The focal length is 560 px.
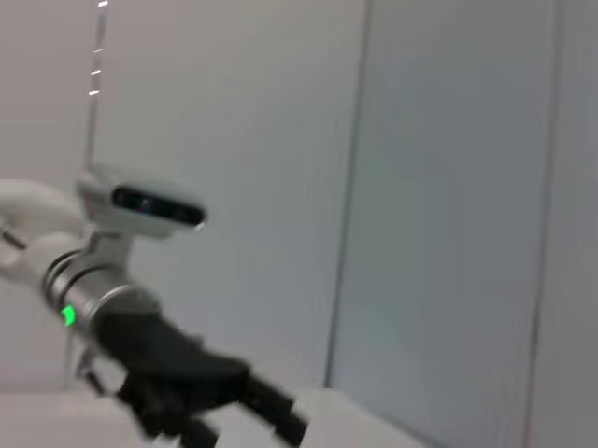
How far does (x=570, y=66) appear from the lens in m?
0.582

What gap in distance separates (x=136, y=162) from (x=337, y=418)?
1.528ft

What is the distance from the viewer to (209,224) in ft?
2.755

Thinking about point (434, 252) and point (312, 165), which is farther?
point (312, 165)

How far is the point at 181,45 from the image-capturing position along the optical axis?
0.805 m

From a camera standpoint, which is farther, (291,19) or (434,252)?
(291,19)

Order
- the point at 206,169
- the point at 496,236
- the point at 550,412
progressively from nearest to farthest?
the point at 550,412, the point at 496,236, the point at 206,169

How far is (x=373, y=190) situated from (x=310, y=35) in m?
0.268

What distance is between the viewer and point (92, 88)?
2.482 ft

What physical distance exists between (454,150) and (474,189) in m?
0.063

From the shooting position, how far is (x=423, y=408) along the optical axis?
73.5 centimetres

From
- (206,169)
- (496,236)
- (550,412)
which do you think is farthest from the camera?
(206,169)

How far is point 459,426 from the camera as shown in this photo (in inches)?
26.81

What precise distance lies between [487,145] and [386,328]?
0.971ft

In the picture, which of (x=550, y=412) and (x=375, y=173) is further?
(x=375, y=173)

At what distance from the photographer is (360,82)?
3.016ft

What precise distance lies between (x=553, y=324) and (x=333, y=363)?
425 mm

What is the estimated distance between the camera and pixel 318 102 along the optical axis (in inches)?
35.78

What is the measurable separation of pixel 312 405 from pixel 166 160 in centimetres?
43.3

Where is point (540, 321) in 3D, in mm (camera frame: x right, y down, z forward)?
(244, 100, 591)

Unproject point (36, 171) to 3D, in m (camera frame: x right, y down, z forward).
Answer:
(-0.345, -0.069, 0.734)

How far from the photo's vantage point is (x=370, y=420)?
82.7 cm

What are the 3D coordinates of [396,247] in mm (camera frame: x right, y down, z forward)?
(130, 32, 802)
